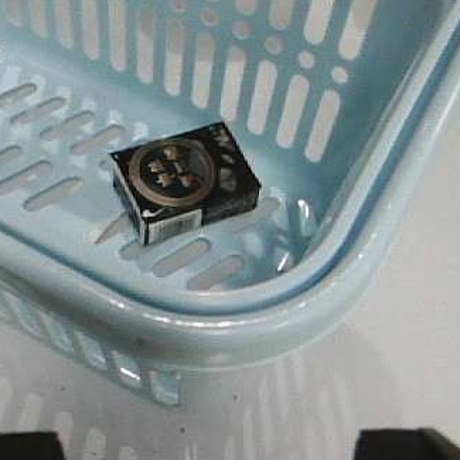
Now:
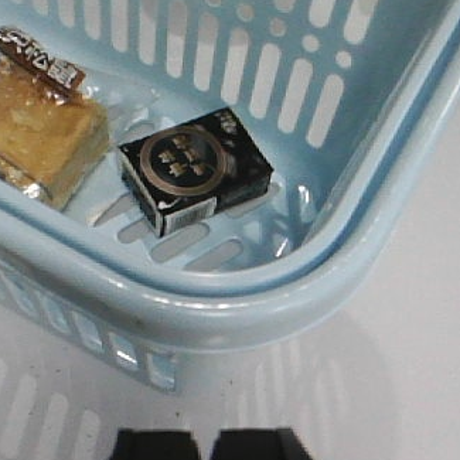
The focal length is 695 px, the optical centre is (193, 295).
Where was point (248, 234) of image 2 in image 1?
[249, 249]
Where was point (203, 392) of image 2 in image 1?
[207, 407]
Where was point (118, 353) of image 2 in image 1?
[122, 370]
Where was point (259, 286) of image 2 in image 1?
[259, 303]
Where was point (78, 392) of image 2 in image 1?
[83, 410]
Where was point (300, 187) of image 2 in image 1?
[300, 201]
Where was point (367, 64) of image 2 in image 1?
[363, 79]
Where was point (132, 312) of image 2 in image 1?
[133, 331]
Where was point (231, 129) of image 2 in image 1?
[224, 143]
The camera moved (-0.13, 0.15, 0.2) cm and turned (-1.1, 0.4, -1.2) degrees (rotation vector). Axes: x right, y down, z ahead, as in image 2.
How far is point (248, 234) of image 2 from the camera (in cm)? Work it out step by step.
Match in image 1: (249, 249)
Lens distortion: small
With the camera's turn undone = (249, 249) rotated by (1.1, -0.4, 1.2) degrees = (245, 237)
Parallax in x = 245 - 248 = -3 px, too small to triangulate
Estimated depth ≈ 41.0 cm
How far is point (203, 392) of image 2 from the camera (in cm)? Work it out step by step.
Match in image 1: (207, 407)
Lens distortion: small
With the camera's turn undone = (207, 407) rotated by (1.1, -0.4, 1.2) degrees = (200, 394)
Parallax in x = 200 - 203 = -3 px, too small to triangulate
Estimated depth ≈ 36.7 cm
